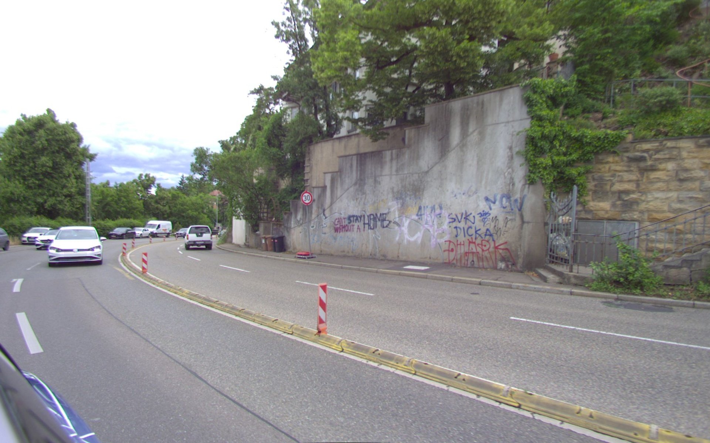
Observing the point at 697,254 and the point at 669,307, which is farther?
the point at 697,254

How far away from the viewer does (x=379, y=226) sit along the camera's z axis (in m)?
14.7

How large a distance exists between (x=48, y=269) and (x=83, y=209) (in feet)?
125

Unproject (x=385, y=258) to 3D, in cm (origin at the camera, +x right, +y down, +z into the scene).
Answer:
(142, 146, 1447)

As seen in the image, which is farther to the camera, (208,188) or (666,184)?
(208,188)

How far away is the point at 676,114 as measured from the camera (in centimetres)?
995

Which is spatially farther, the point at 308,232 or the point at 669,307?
the point at 308,232

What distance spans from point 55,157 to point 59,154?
0.76m

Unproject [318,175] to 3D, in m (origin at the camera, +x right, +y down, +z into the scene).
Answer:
(-1.78, -2.49, 21.15)

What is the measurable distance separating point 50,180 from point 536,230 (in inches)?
1941

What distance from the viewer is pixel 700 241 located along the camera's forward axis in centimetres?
873

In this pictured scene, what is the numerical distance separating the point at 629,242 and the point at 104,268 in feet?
58.1

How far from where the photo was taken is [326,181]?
20.5 meters

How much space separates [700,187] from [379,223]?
30.7ft

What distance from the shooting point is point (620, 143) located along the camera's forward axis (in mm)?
9896

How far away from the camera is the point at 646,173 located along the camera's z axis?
31.1 feet

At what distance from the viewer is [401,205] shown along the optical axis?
45.4 feet

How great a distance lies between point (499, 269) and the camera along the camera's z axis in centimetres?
1092

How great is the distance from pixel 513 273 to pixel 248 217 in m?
17.8

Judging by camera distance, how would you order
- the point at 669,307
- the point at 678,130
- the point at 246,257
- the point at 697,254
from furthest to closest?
the point at 246,257 → the point at 678,130 → the point at 697,254 → the point at 669,307

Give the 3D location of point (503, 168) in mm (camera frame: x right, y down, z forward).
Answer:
(4530, -1476, 10839)

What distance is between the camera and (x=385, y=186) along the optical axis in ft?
47.6

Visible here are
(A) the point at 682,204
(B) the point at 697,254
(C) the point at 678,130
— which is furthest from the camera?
(C) the point at 678,130
